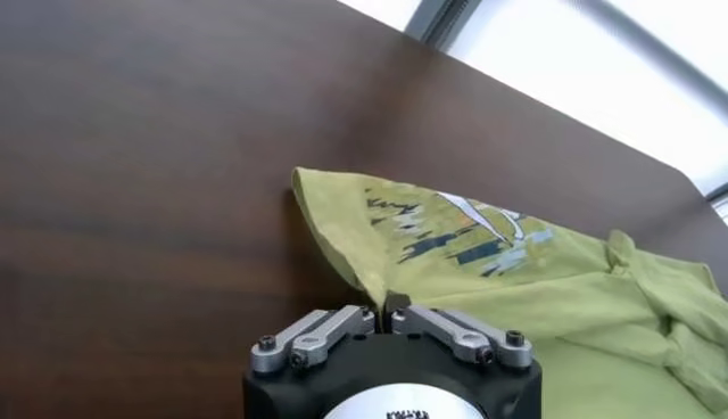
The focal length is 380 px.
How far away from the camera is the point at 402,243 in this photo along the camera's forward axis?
0.34 m

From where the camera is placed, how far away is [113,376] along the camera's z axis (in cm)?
21.4

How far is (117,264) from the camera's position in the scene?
0.819 ft

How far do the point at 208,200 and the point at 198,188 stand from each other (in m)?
0.01

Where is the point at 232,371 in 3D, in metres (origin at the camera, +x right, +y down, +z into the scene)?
(-0.086, 0.103, 0.240)

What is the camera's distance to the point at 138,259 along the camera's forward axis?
0.842 ft

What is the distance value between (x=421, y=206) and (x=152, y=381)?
0.854ft

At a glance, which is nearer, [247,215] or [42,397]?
[42,397]

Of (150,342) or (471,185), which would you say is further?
(471,185)

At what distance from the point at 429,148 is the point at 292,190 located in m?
0.20

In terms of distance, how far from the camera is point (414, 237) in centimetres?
35.1

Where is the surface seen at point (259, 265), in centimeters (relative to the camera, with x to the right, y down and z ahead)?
(-8.2, 4.2, 28.9)

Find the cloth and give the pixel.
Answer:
[478,273]

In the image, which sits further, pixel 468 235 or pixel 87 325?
pixel 468 235

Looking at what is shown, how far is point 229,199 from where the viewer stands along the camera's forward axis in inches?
12.29

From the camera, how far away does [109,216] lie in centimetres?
26.5

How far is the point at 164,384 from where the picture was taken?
0.726ft

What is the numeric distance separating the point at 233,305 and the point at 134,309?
6.1cm
